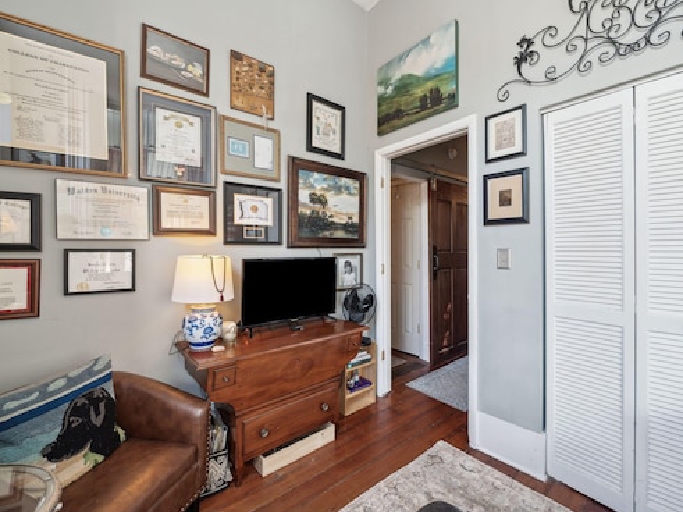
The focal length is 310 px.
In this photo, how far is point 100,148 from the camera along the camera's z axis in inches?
68.6

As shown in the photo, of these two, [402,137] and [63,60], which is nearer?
[63,60]

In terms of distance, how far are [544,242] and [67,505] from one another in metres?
2.32

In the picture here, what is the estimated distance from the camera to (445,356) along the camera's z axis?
351 cm

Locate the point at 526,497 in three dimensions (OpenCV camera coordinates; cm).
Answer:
(98, 126, 158)

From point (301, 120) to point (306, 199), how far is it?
62 cm

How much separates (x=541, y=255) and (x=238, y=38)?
2.43 m

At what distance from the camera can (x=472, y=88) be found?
197cm

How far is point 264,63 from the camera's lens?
227cm

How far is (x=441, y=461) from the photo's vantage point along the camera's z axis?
1.90m

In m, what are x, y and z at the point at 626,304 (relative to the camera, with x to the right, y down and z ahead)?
(1.38, 0.23, 1.38)

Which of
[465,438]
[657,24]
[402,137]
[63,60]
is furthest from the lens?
[402,137]

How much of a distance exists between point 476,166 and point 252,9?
6.38 feet

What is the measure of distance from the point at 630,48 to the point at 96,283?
290 cm

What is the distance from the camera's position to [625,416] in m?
1.39

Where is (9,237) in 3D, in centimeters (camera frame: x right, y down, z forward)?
(-151, -9, 157)

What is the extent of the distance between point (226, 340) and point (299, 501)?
3.05ft

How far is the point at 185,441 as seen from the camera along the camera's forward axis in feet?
4.96

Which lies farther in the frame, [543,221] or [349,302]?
[349,302]

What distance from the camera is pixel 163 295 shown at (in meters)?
1.94

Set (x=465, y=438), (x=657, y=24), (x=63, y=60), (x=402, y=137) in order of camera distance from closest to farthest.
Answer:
(x=657, y=24) → (x=63, y=60) → (x=465, y=438) → (x=402, y=137)

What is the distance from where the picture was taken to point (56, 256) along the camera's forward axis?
5.49 feet
